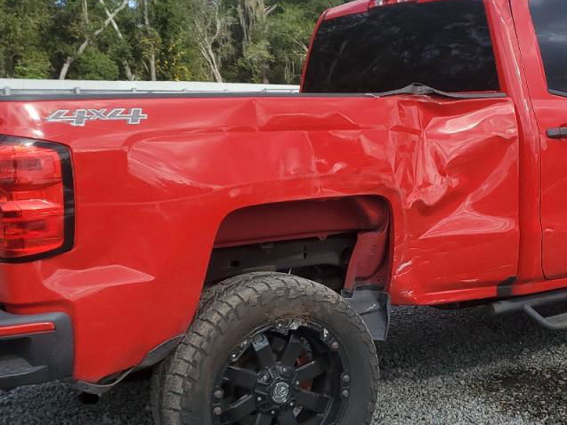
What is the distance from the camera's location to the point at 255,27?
48574 millimetres

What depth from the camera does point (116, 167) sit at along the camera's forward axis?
2.75 meters

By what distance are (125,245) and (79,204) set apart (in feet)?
0.65

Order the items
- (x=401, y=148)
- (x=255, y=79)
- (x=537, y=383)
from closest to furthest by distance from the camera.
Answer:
(x=401, y=148), (x=537, y=383), (x=255, y=79)

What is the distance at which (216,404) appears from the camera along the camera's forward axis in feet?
9.70

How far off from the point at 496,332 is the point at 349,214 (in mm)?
2220

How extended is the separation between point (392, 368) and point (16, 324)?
2.46 meters

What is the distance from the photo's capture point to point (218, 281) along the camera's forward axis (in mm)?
3384

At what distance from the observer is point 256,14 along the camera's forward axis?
48472 millimetres

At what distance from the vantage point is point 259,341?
3027mm

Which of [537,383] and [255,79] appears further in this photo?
[255,79]

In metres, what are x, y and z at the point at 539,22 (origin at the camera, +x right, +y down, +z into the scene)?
(1.19, -0.89, 3.88)

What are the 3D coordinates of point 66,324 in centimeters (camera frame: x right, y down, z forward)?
(-67, 35, 272)

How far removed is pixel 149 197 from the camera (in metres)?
2.79

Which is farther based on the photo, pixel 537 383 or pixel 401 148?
pixel 537 383

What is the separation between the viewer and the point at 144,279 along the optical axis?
9.27 feet

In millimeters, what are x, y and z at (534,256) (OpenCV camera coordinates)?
(1119, 195, 3675)

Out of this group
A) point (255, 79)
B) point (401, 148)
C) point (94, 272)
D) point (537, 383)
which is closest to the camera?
point (94, 272)

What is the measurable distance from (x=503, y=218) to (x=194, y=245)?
1.41 meters

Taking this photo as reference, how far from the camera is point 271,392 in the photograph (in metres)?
3.05

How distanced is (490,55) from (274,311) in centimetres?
163

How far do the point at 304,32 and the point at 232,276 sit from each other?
47.1 metres

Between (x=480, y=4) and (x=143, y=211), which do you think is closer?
(x=143, y=211)
